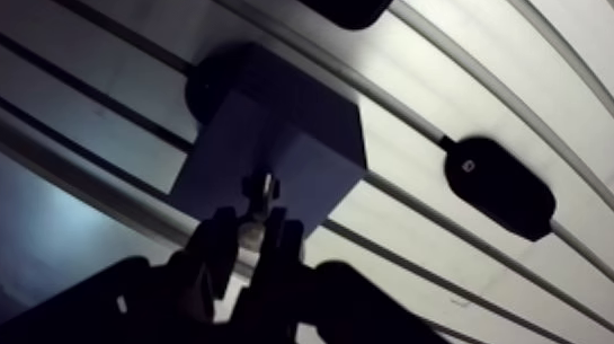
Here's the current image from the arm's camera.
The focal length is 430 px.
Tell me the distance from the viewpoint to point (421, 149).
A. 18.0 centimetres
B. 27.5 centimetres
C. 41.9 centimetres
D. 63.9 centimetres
B.
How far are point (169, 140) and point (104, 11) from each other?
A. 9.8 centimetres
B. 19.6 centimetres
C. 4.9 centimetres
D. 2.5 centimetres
A.
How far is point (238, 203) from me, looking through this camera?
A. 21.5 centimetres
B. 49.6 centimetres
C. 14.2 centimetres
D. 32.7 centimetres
A.
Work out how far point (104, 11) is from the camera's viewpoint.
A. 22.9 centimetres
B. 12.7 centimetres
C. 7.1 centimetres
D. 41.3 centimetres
A.
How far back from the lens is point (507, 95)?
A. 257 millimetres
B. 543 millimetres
A.
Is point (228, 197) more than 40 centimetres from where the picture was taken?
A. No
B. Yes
A.
